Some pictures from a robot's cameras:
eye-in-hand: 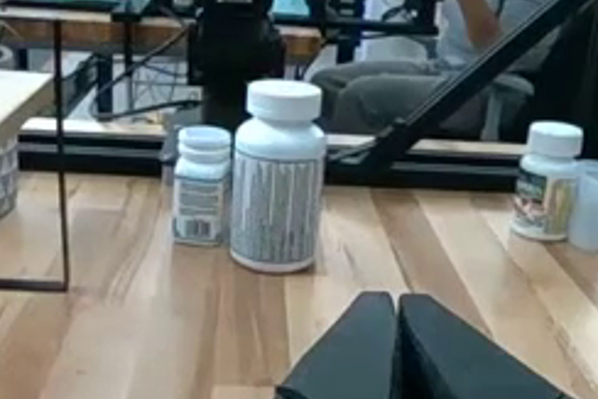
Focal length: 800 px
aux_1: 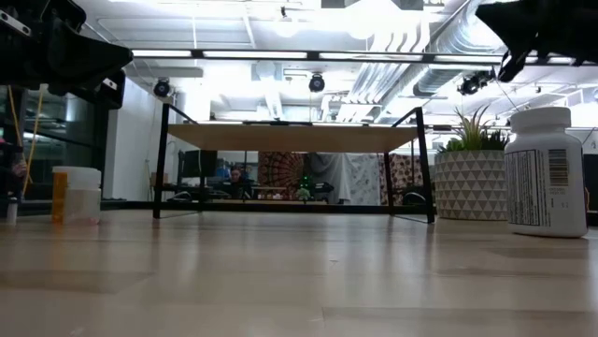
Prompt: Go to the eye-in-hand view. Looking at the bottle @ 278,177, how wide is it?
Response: 0.064 m

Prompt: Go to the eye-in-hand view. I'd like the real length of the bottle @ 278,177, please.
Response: 0.138 m

